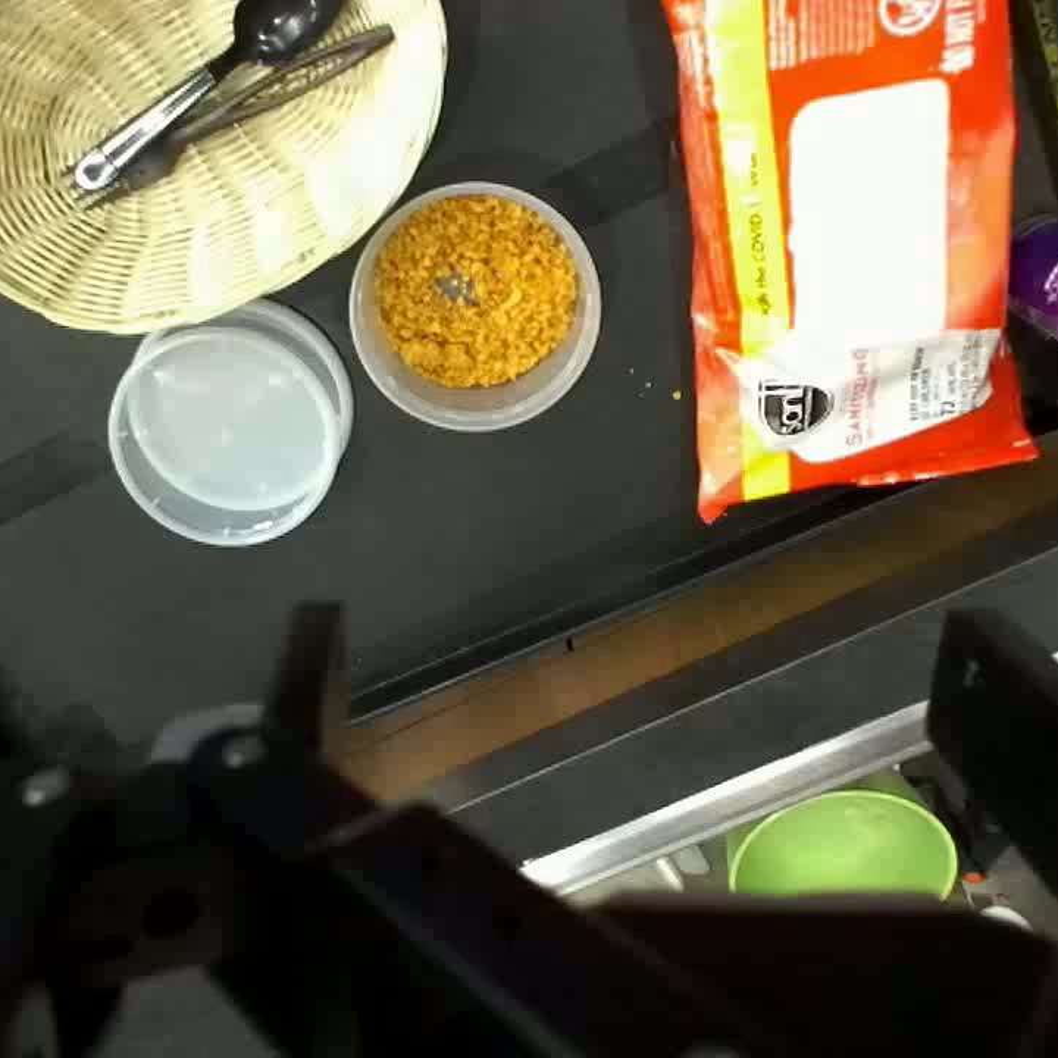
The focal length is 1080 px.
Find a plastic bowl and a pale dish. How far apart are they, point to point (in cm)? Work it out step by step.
Plastic bowl: at (473, 413), depth: about 53.2 cm
Pale dish: at (234, 425), depth: about 56.7 cm
Offset in the image plane: about 12.5 cm
Depth offset = 56.7 - 53.2 = 3.5 cm
Total distance = sqrt(offset in the image plane^2 + depth offset^2) = sqrt(12.5^2 + 3.5^2) = 13.0 cm
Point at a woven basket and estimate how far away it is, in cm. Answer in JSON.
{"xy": [269, 221], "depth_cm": 50.7}
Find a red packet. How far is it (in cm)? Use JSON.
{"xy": [864, 250], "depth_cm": 46.8}
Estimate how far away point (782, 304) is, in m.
0.483
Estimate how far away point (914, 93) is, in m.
0.443
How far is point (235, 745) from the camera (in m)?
0.113
